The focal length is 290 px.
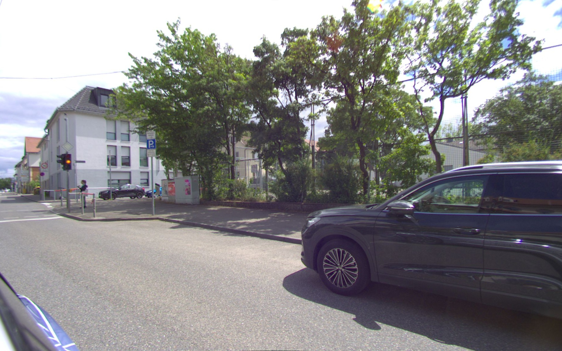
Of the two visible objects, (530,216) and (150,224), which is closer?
(530,216)

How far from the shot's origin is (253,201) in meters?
14.0

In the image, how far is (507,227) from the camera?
8.94 feet

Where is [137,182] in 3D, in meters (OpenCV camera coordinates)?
(-16.28, 0.89, 34.05)

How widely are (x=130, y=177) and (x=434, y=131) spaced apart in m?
32.8

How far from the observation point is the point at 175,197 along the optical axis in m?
17.4

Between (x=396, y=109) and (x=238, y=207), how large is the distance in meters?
8.28

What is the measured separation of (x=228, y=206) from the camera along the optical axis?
48.4 feet

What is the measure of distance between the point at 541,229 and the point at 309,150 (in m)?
10.4

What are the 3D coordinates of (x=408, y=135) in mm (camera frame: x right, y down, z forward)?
(4508, -1286, 9967)

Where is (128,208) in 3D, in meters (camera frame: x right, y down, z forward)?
(-8.36, 1.84, 16.45)

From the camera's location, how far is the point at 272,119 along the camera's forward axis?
1233cm

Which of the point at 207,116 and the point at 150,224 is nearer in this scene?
the point at 150,224

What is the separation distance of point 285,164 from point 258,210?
2.36 meters

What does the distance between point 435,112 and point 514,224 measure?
8.29 metres

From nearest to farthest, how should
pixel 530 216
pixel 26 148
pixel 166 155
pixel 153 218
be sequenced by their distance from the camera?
pixel 530 216 → pixel 153 218 → pixel 166 155 → pixel 26 148

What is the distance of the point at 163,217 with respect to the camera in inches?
468

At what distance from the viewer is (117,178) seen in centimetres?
3262

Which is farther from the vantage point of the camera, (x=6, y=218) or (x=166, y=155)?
(x=166, y=155)

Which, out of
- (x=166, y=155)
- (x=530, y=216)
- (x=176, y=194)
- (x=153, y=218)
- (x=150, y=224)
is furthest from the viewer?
(x=166, y=155)

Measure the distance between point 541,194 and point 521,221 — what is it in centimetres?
66

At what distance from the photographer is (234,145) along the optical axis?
15816 mm

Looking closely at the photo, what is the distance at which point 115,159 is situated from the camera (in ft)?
107
